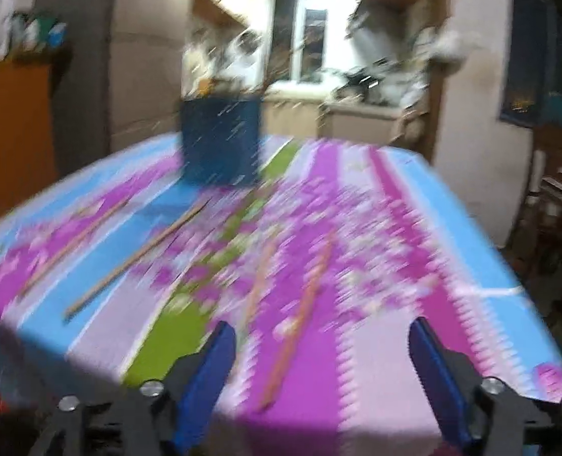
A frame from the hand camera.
<question>Does pixel (137, 130) sit beyond the 2000 mm mark from the camera?</question>
<answer>no</answer>
<question>Does pixel (114, 334) sit beyond the 500 mm mark from the camera?</question>
<answer>no</answer>
<question>Does pixel (250, 425) sit beyond the 70 mm mark from the camera?</question>
<answer>yes</answer>
<question>Does pixel (160, 167) sit beyond the 250 mm mark from the camera?</question>
<answer>yes</answer>
<question>Does pixel (501, 83) sit beyond the 2000 mm mark from the camera?</question>
<answer>no</answer>
<question>Does pixel (261, 190) sit beyond the 200 mm mark from the camera?</question>
<answer>yes</answer>
